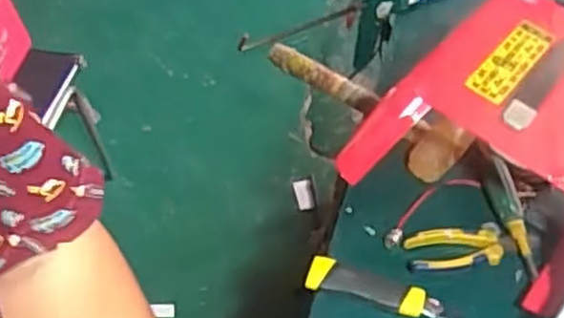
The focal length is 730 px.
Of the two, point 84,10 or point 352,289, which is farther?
point 84,10

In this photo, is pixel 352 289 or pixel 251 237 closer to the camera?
pixel 352 289

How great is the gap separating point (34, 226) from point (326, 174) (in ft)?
4.77

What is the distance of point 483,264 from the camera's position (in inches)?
32.49

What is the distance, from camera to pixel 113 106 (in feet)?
6.10

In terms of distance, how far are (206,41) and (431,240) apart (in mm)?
1302

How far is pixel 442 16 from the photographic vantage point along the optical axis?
108.9 centimetres

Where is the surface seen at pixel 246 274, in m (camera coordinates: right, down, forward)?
(-0.079, 0.254, 1.617)

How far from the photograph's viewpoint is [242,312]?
1558 millimetres

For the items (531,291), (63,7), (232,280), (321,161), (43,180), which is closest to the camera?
(43,180)

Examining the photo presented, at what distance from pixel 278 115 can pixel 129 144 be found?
1.270 ft

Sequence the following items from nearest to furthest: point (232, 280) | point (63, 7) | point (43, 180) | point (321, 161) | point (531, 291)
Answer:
point (43, 180)
point (531, 291)
point (232, 280)
point (321, 161)
point (63, 7)

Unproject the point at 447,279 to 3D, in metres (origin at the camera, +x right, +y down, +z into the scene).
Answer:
(0.181, 0.132, 0.814)

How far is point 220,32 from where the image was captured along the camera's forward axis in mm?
2033

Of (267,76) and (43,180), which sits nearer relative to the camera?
(43,180)

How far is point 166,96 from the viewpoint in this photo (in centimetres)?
189.9

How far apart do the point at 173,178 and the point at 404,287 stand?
1.06m

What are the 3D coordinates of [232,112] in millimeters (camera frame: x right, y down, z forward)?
(-130, -122, 1885)

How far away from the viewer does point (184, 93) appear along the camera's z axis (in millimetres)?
1905

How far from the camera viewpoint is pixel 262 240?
5.518 feet

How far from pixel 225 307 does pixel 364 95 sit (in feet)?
2.54

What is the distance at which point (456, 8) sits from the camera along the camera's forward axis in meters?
1.10

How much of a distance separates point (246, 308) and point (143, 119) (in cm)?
58.1
